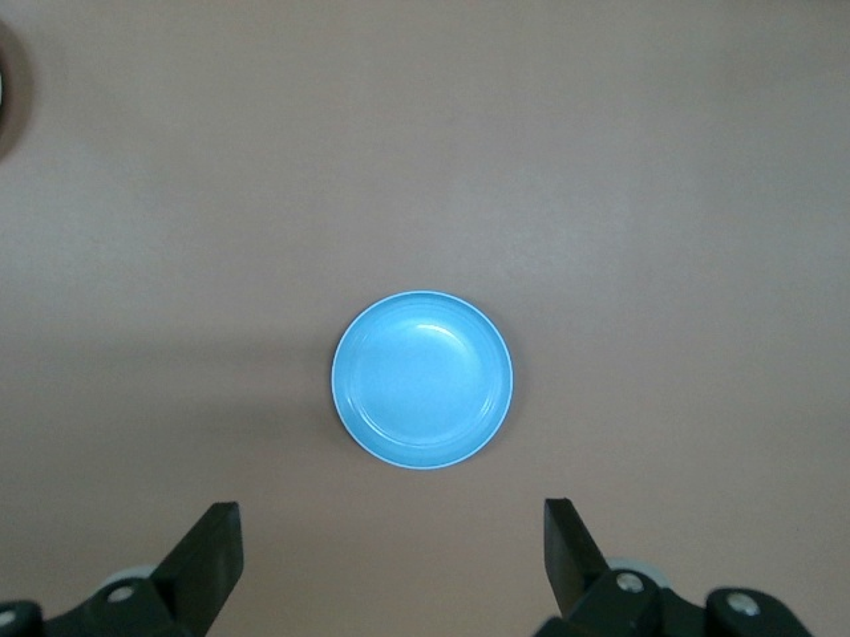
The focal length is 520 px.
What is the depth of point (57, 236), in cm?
57.7
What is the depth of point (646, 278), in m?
0.57
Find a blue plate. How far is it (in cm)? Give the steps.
Position in the image: (423, 374)
Edges: (332, 380), (511, 380)
Size in the image = 511 - 332 = 179 px
True size ≈ 19.6 cm
Depth = focal length * true size / size in the image = 520 * 19.6 / 179 = 56.9 cm
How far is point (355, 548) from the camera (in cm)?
59.7
